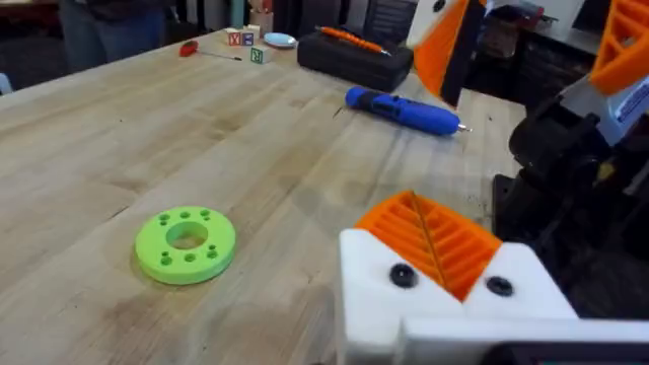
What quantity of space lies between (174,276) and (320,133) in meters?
0.350

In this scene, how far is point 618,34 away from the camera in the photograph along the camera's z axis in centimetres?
17.9

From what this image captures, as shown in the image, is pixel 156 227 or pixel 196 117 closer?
pixel 156 227

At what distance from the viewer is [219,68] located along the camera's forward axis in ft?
2.455

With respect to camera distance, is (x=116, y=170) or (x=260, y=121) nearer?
(x=116, y=170)

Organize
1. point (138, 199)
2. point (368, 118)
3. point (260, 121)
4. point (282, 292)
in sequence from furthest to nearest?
point (368, 118), point (260, 121), point (138, 199), point (282, 292)

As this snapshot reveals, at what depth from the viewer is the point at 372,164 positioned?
55.0 centimetres

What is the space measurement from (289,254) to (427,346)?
0.305 m

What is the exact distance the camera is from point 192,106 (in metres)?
0.600

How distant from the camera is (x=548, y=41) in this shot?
1650 millimetres

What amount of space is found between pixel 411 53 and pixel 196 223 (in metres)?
0.682

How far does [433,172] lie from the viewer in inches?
22.05

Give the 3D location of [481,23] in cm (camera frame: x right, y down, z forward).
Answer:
(10.5, -10.7, 24.3)

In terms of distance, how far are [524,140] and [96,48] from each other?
130.6 cm

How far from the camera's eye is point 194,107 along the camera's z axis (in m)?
0.601

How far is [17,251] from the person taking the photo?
0.330 meters

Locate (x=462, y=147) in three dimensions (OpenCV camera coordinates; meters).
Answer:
(0.247, -0.068, 0.647)

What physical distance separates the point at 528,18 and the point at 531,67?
237 millimetres

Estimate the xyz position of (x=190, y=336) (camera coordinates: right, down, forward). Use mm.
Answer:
(-104, 119, 293)

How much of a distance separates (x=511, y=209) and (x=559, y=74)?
1605mm

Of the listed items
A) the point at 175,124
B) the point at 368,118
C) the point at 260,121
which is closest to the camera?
the point at 175,124

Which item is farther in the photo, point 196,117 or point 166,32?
point 166,32

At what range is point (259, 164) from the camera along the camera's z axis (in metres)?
0.500
